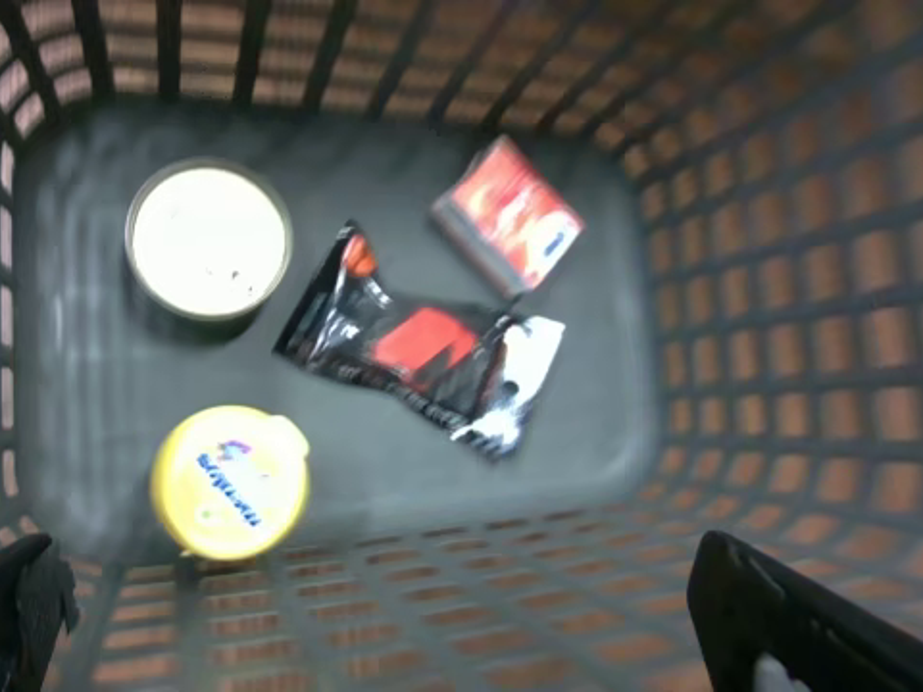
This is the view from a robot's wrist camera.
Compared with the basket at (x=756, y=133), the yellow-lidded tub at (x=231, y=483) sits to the left in the photo.
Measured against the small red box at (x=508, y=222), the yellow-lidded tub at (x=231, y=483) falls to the left in the image.
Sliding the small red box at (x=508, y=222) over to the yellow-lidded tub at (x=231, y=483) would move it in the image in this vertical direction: down.
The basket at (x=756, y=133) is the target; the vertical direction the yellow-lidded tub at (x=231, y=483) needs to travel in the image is up.
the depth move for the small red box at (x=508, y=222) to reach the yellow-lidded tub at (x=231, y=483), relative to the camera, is closer
